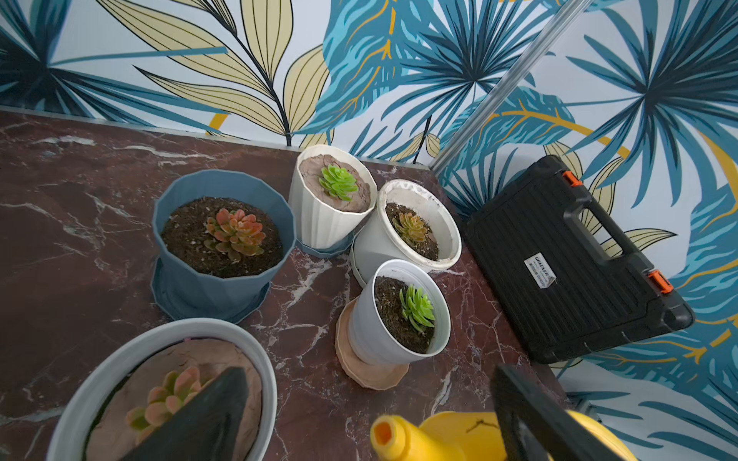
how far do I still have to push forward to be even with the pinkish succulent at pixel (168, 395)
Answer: Roughly 2.1 inches
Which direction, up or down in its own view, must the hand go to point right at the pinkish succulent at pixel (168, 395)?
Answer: Down
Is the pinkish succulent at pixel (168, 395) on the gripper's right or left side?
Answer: Left
